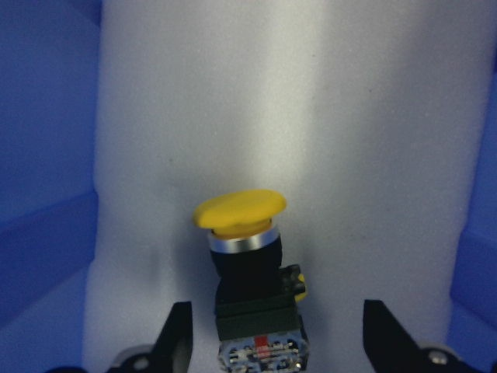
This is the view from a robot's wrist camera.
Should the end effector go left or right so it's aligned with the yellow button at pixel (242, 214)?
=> left
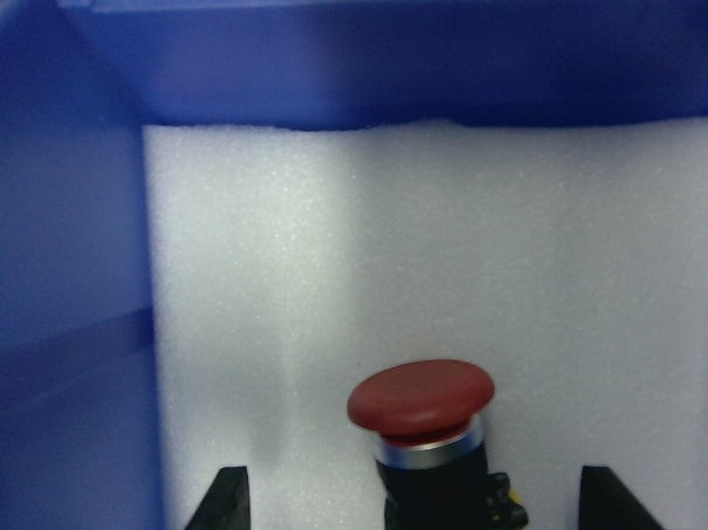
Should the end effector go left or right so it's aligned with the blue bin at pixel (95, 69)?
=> left
